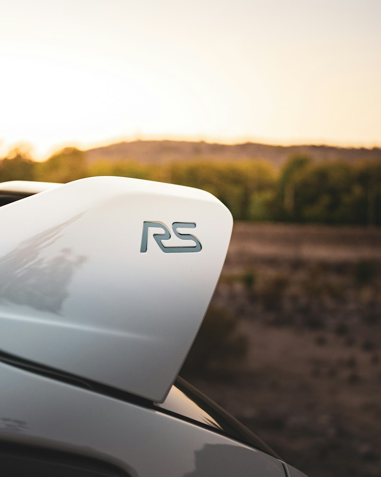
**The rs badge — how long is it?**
7.2 centimeters

